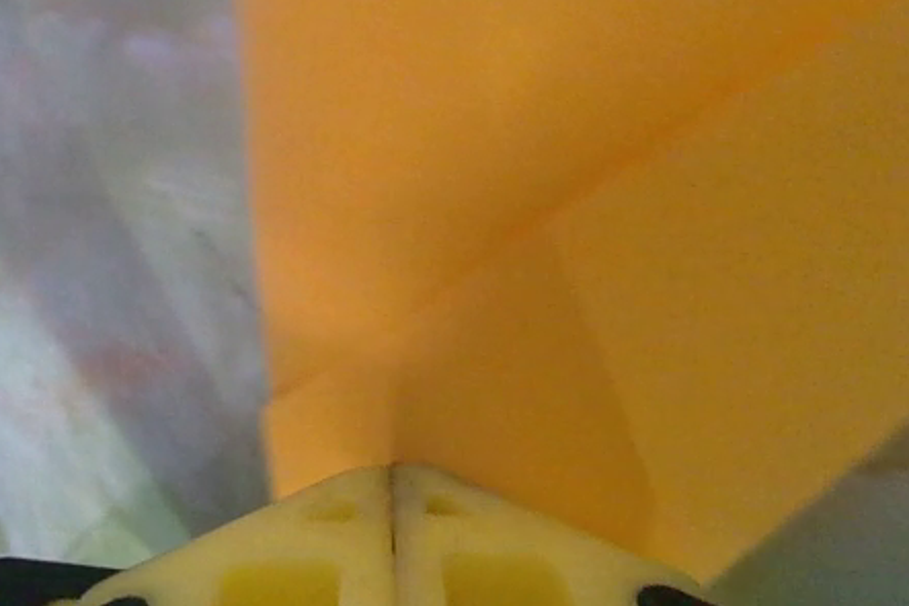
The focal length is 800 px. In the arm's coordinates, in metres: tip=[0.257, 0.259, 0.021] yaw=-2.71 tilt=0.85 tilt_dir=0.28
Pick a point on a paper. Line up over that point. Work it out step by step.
Paper: pixel (628, 241)
Going straight down, the gripper lands at: (430, 481)
Gap right in the picture ≈ 0.024 m
Gap up in the picture ≈ 0.038 m
Picture right, in the arm's axes = (cos(yaw), sin(yaw)) = (cos(-2.71), sin(-2.71)) = (-0.908, -0.418)
Picture up, in the arm's axes = (-sin(yaw), cos(yaw)) = (0.418, -0.908)
Move = gap right × picture right + gap up × picture up = 0.024 × (-0.908, -0.418) + 0.038 × (0.418, -0.908) = (-0.006, -0.045) m
Target = tip + move = (0.257, 0.259) + (-0.006, -0.045) = (0.251, 0.214) m
Distance to move = √((-0.006)² + (-0.045)²) = 0.045 m
Lined up before the move (within 0.02 m)? 0.045 ≥ 0.02, so no
